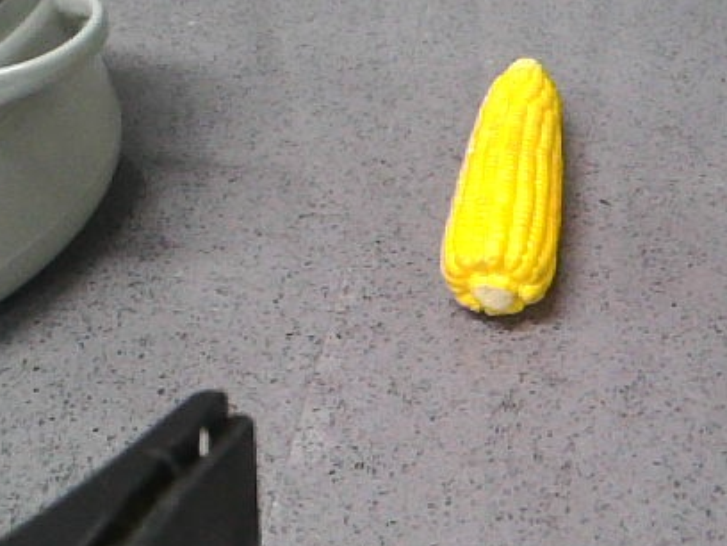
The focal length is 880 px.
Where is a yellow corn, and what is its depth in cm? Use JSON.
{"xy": [503, 227], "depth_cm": 37.5}
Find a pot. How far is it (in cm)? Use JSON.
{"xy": [15, 100], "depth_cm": 33.9}
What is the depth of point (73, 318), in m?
0.40
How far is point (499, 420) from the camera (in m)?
0.36
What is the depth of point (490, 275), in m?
0.37
